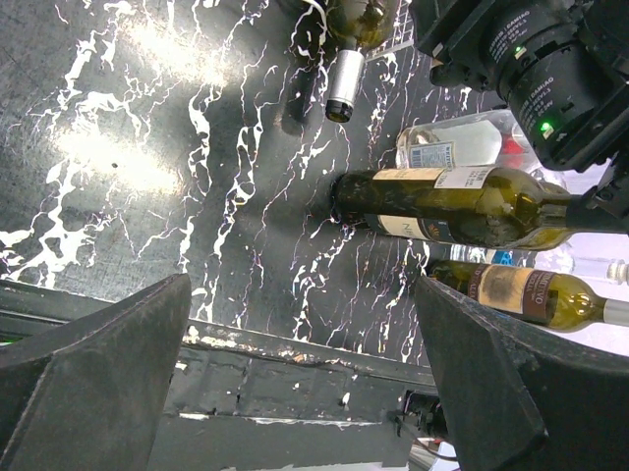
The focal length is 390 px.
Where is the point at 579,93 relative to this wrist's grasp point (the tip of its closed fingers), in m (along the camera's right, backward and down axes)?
(0.149, -0.056, -0.097)

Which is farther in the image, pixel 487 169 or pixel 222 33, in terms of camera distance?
pixel 222 33

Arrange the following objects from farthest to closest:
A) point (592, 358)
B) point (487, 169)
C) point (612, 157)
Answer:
point (487, 169) → point (612, 157) → point (592, 358)

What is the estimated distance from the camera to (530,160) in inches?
17.02

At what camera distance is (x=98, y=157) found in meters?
0.303

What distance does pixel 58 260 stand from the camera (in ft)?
0.953

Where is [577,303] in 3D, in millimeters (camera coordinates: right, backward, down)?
(317, -447, 76)

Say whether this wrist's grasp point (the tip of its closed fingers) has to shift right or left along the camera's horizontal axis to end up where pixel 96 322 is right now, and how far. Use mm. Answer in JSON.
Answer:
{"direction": "left", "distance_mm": 50}

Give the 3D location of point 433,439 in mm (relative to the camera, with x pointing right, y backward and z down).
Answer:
(210, -633, 333)

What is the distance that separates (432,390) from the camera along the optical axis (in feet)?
2.083

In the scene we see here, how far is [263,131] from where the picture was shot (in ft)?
1.301

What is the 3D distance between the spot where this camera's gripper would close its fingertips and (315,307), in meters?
0.316

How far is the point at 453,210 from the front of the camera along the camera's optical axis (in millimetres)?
341

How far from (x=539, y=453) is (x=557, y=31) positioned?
0.796 feet

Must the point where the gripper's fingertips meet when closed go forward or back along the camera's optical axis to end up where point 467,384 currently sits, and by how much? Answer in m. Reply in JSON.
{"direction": "back", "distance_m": 0.045}

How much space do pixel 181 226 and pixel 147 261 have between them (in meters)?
0.043

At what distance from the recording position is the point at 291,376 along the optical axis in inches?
17.57

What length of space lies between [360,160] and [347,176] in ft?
0.156

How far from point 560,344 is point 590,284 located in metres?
0.537

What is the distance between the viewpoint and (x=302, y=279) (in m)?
0.442

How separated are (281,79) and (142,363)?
0.361 metres

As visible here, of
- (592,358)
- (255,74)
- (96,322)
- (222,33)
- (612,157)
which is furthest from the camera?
(255,74)

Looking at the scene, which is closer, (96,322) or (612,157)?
(96,322)

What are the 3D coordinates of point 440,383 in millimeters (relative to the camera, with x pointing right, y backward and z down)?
(43, -124, 47)

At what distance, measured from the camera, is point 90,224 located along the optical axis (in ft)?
0.994

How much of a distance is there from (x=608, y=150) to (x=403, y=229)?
0.196 metres

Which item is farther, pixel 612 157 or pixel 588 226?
pixel 588 226
